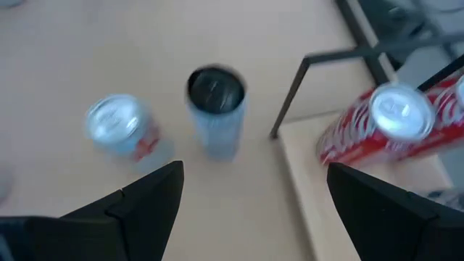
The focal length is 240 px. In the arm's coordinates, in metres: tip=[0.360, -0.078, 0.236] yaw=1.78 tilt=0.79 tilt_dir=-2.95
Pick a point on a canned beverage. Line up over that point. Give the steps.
Canned beverage: at (386, 122)
Spot straight below the gripper: (238, 216)
Error right in the picture ≈ 0.117 m
Error up in the picture ≈ 0.061 m
Picture right, in the arm's axes = (cos(yaw), sin(yaw)) = (cos(1.78), sin(1.78)) = (-0.208, 0.978)
Picture up, in the arm's axes = (-sin(yaw), cos(yaw)) = (-0.978, -0.208)
Move = error right × picture right + error up × picture up = 0.117 × (-0.208, 0.978) + 0.061 × (-0.978, -0.208) = (-0.084, 0.102) m
Target = tip + move = (0.360, -0.078) + (-0.084, 0.102) = (0.276, 0.024) m
Length of the move = √((-0.084)² + 0.102²) = 0.132 m
Lined up already (within 0.02 m)? 0.132 ≥ 0.02, so no
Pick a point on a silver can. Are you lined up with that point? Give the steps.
Silver can: at (402, 112)
Spot straight below the gripper: (238, 216)
Error right in the picture ≈ 0.130 m
Error up in the picture ≈ 0.069 m
Picture right, in the arm's axes = (cos(yaw), sin(yaw)) = (cos(1.78), sin(1.78)) = (-0.208, 0.978)
Picture up, in the arm's axes = (-sin(yaw), cos(yaw)) = (-0.978, -0.208)
Move = error right × picture right + error up × picture up = 0.130 × (-0.208, 0.978) + 0.069 × (-0.978, -0.208) = (-0.095, 0.113) m
Target = tip + move = (0.360, -0.078) + (-0.095, 0.113) = (0.265, 0.035) m
Length of the move = √((-0.095)² + 0.113²) = 0.148 m
Lined up (within 0.02 m)? 0.148 ≥ 0.02, so no
